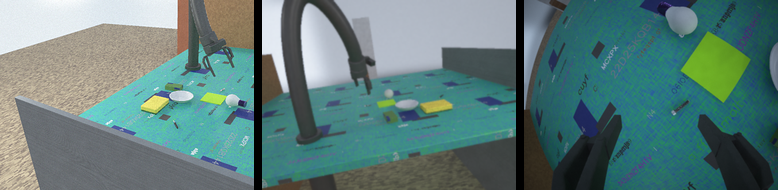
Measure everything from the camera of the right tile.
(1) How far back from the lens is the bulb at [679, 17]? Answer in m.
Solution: I'd say 0.16 m.
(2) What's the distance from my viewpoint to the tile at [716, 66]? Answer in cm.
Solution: About 18 cm from the camera.
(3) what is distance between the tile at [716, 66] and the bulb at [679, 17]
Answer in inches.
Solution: Around 4 in, point to point.
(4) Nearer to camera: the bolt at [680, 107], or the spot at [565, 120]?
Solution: The bolt at [680, 107], it seems.
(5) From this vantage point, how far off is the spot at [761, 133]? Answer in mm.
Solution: I'd say 148 mm.
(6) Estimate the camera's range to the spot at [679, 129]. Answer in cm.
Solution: I'd say 21 cm.
